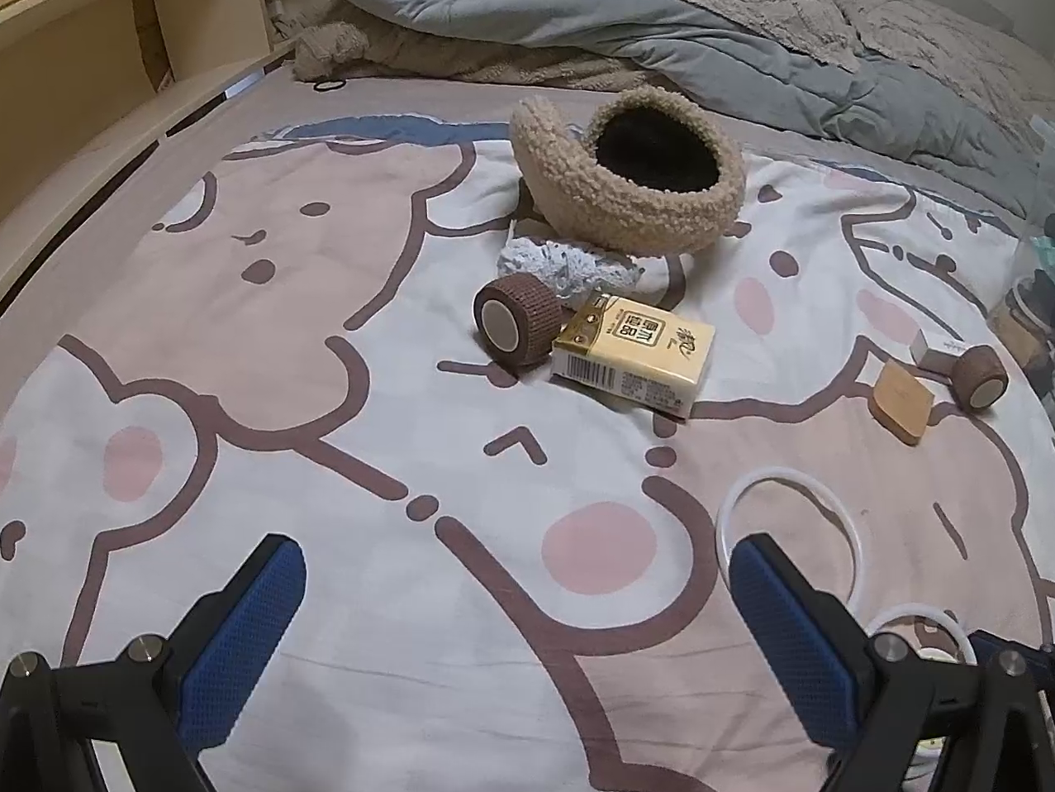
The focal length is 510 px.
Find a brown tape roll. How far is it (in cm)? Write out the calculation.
Location: (515, 310)
Edges: (500, 279), (540, 359)
Apparent span = sqrt((540 - 500)**2 + (359 - 279)**2) = 89 px
Physical span ~ 4.5 cm
Distance = focal length * physical span / apparent span = 510 * 4.5 / 89 = 25.8 cm
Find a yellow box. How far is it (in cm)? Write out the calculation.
Location: (634, 351)
Edges: (564, 328), (702, 374)
Apparent span = sqrt((702 - 564)**2 + (374 - 328)**2) = 145 px
Physical span ~ 7.2 cm
Distance = focal length * physical span / apparent span = 510 * 7.2 / 145 = 25.3 cm
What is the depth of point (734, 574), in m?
0.104
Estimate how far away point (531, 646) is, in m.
0.171
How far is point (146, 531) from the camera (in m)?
0.183
